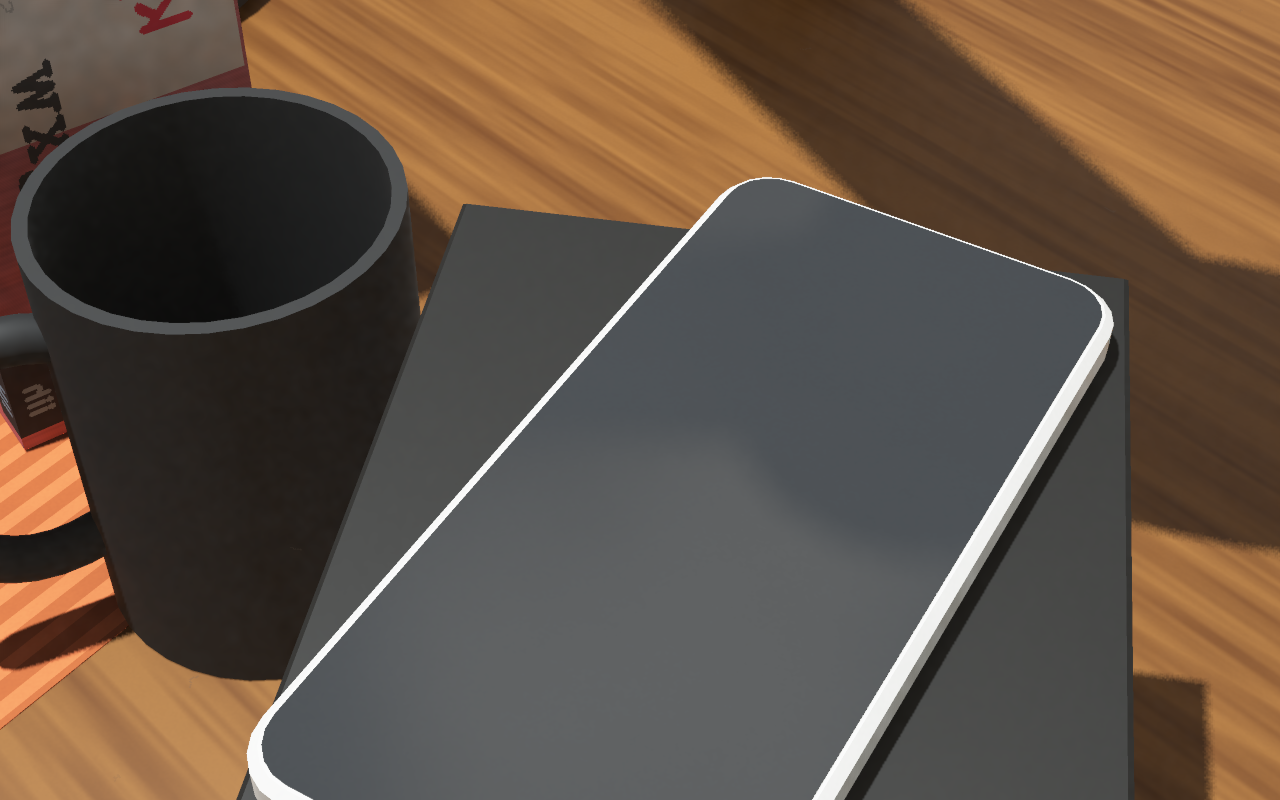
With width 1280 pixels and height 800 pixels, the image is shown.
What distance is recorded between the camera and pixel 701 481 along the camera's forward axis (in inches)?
10.91

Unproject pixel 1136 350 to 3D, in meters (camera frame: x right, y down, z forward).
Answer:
(0.125, -0.012, 0.483)

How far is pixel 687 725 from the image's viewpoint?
0.809ft

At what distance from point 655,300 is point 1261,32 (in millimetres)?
350

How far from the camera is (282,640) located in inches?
15.76

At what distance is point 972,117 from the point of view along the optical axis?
553 mm

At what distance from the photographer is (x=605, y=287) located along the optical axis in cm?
32.0

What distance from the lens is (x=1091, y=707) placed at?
25.9cm

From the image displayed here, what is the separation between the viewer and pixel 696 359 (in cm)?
29.5

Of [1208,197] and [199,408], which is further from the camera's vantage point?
[1208,197]

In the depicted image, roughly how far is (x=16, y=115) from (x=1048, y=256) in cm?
26.3

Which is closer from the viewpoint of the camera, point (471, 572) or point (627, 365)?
point (471, 572)

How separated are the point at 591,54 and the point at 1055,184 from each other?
143 mm

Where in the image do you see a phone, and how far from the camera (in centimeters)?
(709,527), 27.1 centimeters

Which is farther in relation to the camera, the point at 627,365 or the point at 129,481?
the point at 129,481

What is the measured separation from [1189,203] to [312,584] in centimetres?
27.1

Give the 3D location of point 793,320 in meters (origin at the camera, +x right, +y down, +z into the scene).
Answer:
(0.024, -0.012, 0.302)

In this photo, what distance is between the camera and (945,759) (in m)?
0.253
